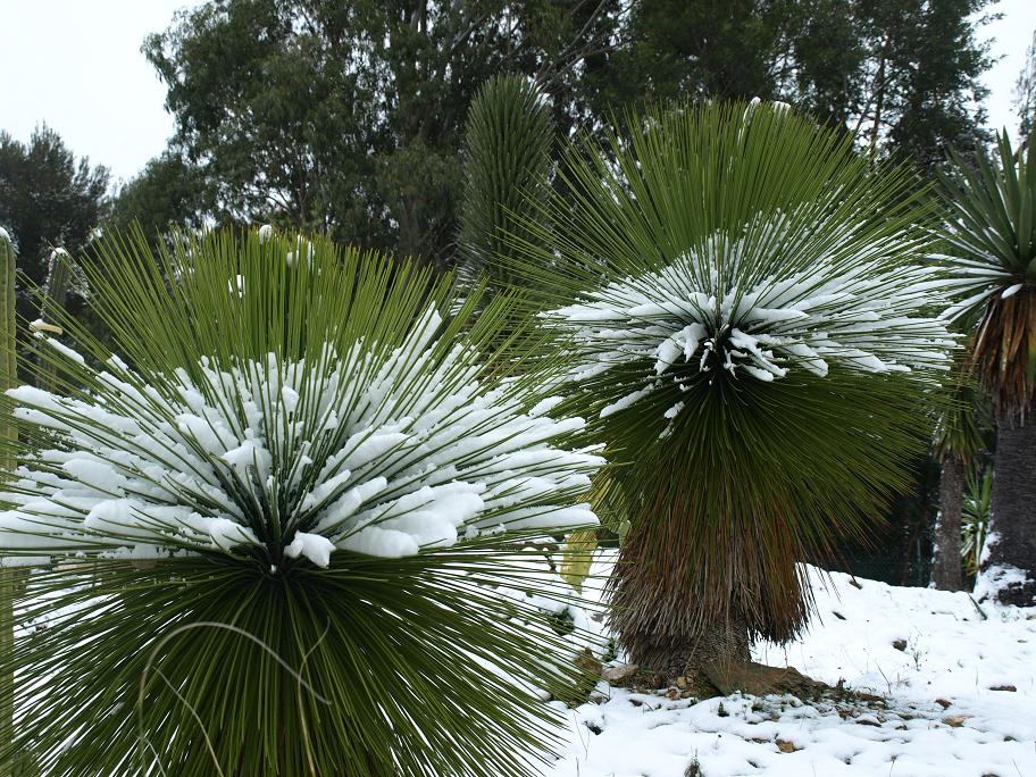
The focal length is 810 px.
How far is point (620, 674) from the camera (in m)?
4.16
